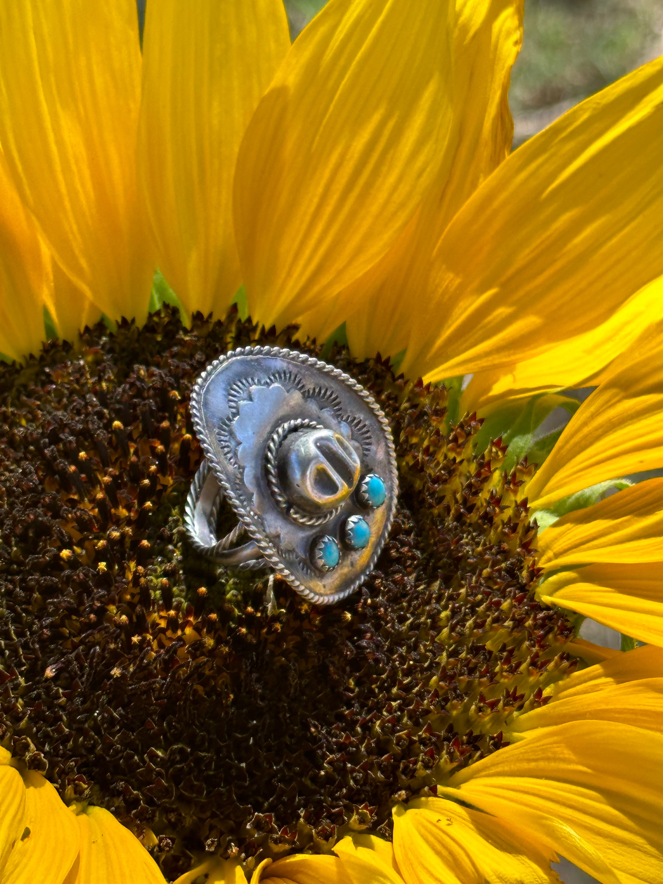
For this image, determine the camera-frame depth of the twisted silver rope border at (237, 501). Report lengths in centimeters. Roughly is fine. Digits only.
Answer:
20
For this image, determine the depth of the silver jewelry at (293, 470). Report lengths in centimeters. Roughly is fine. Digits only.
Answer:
20
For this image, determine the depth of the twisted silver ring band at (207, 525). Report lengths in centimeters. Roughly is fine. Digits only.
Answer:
21
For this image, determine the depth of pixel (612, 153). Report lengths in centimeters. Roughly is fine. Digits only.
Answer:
22
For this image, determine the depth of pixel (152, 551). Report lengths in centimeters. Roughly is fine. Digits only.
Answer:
21
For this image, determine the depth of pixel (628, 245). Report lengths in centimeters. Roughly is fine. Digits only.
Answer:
22
